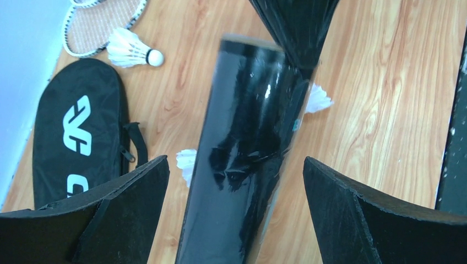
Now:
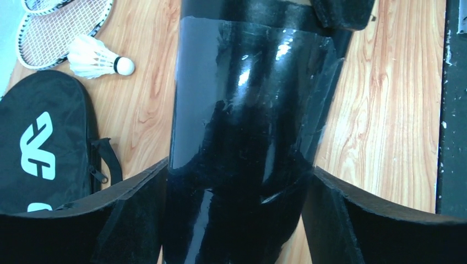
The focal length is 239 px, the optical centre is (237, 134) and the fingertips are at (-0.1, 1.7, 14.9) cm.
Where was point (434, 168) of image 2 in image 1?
[437, 172]
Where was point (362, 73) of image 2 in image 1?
[376, 76]
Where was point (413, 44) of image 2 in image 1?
[431, 51]
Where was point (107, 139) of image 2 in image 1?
[136, 123]
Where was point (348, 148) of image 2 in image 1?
[355, 147]
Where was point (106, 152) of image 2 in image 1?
[135, 134]
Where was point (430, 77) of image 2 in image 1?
[444, 84]
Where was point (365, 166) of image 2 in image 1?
[370, 165]
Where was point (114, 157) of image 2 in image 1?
[141, 139]
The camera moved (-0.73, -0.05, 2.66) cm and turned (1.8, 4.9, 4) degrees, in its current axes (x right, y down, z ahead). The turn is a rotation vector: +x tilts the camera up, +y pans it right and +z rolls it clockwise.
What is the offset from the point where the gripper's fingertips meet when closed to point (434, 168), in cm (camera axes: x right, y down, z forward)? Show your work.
Same point in image 1: (437, 172)
Lens distortion: small
With the camera's turn undone = (437, 172) rotated by (-1.8, -4.9, -4) degrees = (407, 164)
Shift in x = 407 - 434 = -27 px
Pixels from centre = 407 - 237 = 170 px
Depth = (focal length * move right - pixels from centre * move ahead) / shift = (239 * (-0.73) - 170 * 2.66) / (-27) = (-174.47 - 452.2) / (-27) = -626.67 / (-27) = 23.2 cm
Right of the camera: about 19.4 cm
Down from the camera: about 3.4 cm
Offset = (right, down, depth) - fingertips = (19.4, 3.4, 23.2) - (-0.1, 1.7, 14.9) = (19.5, 1.7, 8.3) cm
Is that point where the fingertips would close? no
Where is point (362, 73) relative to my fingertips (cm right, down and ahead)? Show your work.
Same point in image 1: (376, 76)
Lens distortion: small
With the camera's turn undone = (376, 76) rotated by (-1.8, -4.9, -4) degrees = (345, 78)
Shift in x = 345 - 362 = -17 px
Pixels from centre = 345 - 237 = 108 px
Depth = (focal length * move right - pixels from centre * move ahead) / shift = (239 * (-0.73) - 108 * 2.66) / (-17) = (-174.47 - 287.28) / (-17) = -461.75 / (-17) = 27.2 cm
Right of the camera: about 14.4 cm
Down from the camera: about -7.0 cm
Offset = (right, down, depth) - fingertips = (14.4, -7.0, 27.2) - (-0.1, 1.7, 14.9) = (14.5, -8.7, 12.3) cm
Is that point where the fingertips would close? no
